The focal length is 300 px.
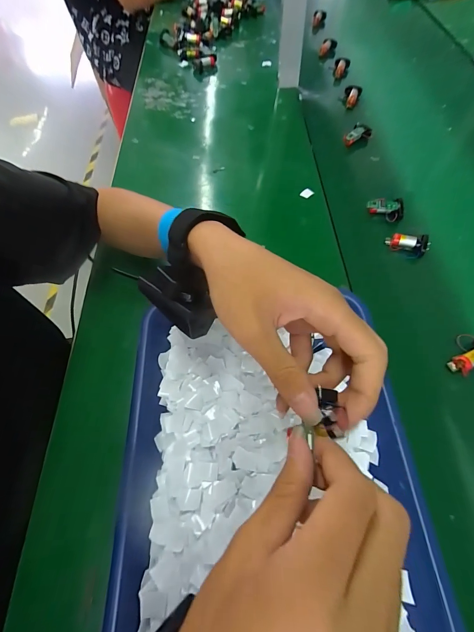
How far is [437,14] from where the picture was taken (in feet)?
2.396

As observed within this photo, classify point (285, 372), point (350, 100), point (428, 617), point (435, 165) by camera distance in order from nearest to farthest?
point (285, 372) < point (428, 617) < point (350, 100) < point (435, 165)

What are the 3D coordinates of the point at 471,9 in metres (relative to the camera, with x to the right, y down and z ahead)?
(0.611, -0.797, 0.704)

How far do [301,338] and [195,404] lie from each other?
13.9cm

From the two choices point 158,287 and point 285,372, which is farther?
point 158,287

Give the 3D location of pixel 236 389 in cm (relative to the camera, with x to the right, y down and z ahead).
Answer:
(0.0, 7.2, 30.3)

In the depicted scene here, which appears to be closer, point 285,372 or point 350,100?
point 285,372

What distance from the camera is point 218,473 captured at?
284 millimetres

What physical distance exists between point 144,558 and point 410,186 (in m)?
0.879

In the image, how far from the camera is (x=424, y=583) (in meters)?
0.239

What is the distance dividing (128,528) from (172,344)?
16.4cm

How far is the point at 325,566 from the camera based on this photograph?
0.111 metres

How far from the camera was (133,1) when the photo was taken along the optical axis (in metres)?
0.852

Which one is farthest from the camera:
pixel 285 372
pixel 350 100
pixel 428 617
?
pixel 350 100

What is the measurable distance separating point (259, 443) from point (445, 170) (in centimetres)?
77.2

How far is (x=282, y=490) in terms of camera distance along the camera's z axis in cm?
15.6

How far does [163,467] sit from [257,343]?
0.185 m

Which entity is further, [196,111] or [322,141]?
[322,141]

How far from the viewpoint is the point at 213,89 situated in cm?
60.7

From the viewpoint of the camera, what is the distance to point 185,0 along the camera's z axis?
80.1cm

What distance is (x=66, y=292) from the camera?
45.5 centimetres

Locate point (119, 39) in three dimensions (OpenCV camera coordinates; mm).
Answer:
(-390, -920, 925)

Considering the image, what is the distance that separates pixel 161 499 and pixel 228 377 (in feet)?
0.388
